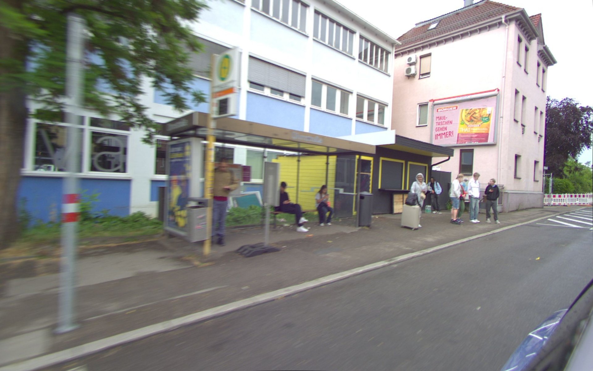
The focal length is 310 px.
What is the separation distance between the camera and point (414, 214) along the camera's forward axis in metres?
9.49

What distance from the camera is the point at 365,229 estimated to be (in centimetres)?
885

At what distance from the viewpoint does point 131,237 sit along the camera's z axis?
649 cm

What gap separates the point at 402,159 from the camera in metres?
13.4

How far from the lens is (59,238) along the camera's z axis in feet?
20.0

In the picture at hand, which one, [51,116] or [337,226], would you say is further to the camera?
[337,226]

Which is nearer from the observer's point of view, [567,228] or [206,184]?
[206,184]

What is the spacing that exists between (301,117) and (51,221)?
34.1 ft

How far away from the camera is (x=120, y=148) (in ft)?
32.3

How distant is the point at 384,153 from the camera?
12425 millimetres

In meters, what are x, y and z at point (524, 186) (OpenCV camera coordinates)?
(14.29, 0.26, 18.88)

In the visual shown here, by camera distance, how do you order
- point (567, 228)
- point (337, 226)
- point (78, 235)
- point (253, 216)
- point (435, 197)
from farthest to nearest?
point (435, 197)
point (567, 228)
point (253, 216)
point (337, 226)
point (78, 235)

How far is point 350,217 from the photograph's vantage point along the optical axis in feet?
36.7

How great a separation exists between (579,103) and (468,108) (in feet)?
75.0

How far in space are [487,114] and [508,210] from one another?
5.35 m

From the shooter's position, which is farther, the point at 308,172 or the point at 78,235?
the point at 308,172

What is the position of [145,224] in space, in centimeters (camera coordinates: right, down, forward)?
(-390, 110, 816)

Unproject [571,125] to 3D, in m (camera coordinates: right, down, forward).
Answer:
(29.16, -5.68, 32.01)

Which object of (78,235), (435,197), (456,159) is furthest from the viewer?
(456,159)

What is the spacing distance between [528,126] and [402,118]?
7536mm

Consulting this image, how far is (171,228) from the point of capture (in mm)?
6557

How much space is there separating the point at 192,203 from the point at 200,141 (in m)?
1.16

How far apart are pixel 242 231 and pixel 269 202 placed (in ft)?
6.59
